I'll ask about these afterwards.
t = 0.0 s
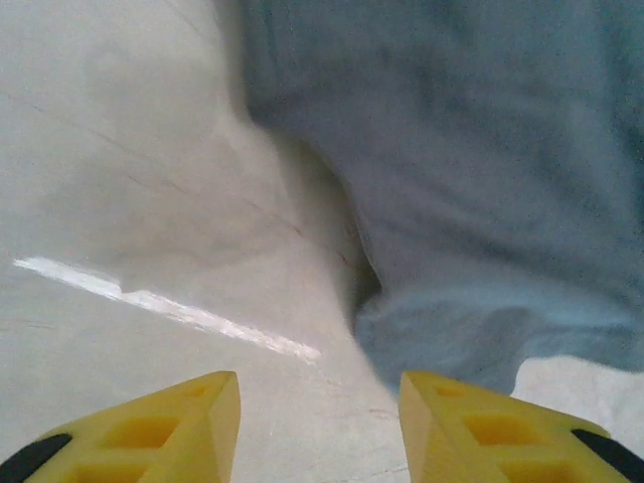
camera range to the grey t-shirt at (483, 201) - 0.161 m.
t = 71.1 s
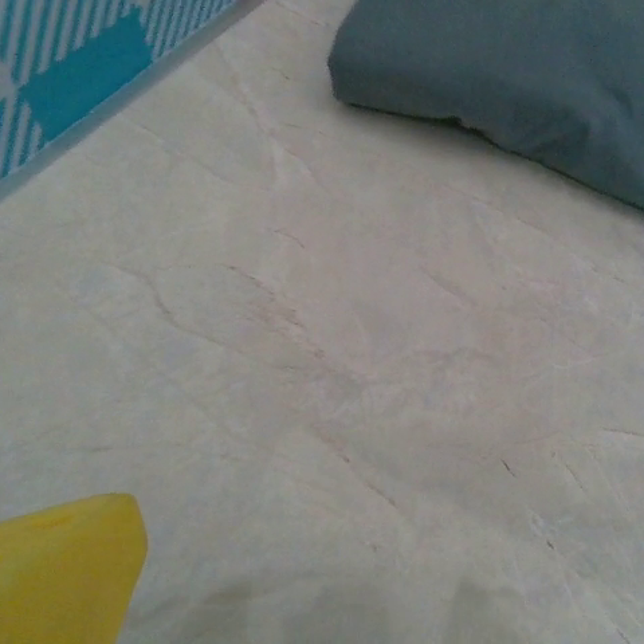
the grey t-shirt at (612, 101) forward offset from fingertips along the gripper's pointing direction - 0.174 m.
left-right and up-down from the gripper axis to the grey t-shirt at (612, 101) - 0.089 m right, then 0.060 m up.
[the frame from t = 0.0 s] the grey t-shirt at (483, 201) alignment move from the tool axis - 0.068 m right, then 0.017 m up.
